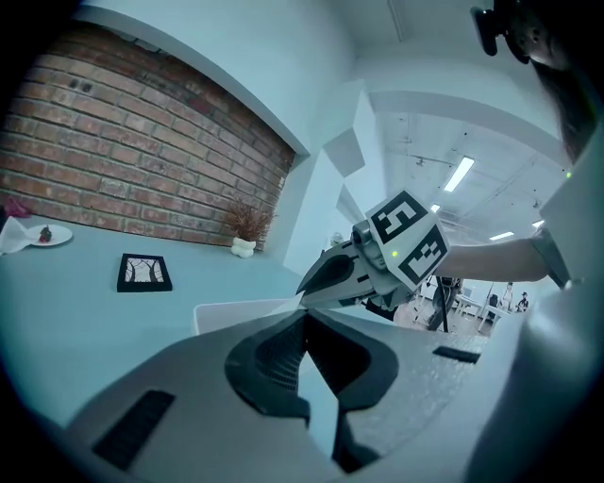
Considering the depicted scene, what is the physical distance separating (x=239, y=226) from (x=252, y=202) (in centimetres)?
23.4

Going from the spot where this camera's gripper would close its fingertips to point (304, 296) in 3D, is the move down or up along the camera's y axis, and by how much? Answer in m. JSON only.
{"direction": "down", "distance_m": 0.024}

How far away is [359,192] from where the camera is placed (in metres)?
1.646

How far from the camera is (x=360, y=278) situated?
16.0cm

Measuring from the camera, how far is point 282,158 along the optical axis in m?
0.812

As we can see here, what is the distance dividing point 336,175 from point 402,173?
112.53 inches

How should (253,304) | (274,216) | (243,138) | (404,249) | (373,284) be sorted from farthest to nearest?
(274,216) > (243,138) > (253,304) > (373,284) > (404,249)

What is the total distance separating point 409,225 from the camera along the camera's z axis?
0.116m

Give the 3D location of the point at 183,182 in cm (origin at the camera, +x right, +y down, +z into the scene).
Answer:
(-48.0, -23.3, 45.2)

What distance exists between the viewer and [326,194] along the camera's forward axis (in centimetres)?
96.3

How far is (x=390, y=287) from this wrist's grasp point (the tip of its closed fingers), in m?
0.084

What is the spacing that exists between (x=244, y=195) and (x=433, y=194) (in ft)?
14.119

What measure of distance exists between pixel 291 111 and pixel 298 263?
886mm

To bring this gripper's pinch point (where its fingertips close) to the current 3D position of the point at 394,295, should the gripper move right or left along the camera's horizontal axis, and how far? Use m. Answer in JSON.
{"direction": "right", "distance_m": 0.097}

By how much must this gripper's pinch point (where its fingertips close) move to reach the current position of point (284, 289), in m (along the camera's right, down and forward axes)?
(-0.072, 0.116, 0.366)

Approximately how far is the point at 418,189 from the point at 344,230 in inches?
107.12

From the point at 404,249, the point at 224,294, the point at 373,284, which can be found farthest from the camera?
the point at 224,294

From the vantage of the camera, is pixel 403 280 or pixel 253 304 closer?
pixel 403 280

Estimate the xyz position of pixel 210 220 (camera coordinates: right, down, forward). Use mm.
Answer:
(-429, -93, 596)

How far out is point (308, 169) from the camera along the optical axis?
0.805 meters

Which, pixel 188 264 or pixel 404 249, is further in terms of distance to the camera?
pixel 188 264

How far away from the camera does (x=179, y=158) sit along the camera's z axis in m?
0.408

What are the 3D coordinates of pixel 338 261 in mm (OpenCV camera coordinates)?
(51, 31, 202)

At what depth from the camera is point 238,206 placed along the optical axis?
1.883 feet

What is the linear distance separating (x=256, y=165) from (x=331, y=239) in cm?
116.3

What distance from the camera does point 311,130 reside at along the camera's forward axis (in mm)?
745
